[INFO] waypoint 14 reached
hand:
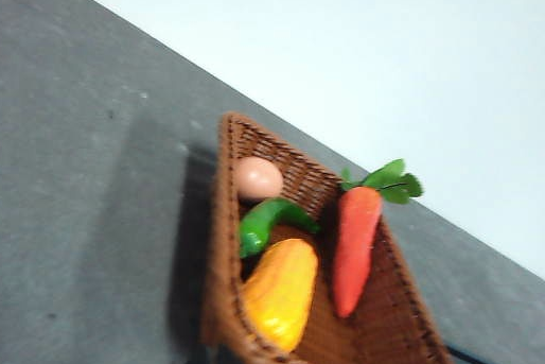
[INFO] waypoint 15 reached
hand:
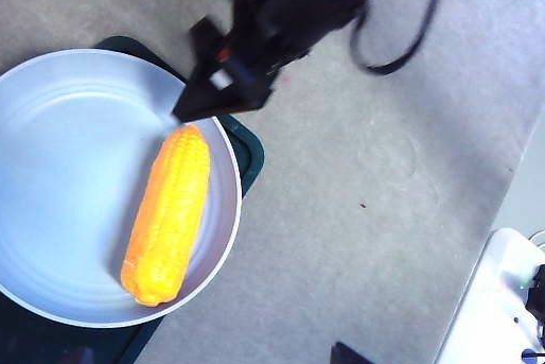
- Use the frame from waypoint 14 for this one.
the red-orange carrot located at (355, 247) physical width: 1.3 inches
